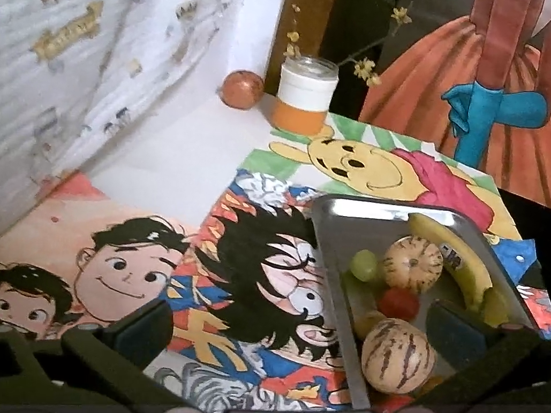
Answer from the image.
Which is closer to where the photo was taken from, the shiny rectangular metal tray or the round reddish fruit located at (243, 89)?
The shiny rectangular metal tray
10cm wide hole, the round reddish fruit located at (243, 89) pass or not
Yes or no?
Yes
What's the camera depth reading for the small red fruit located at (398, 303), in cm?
30.5cm
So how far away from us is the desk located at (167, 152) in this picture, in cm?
44.4cm
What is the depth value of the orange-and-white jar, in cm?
53.8cm
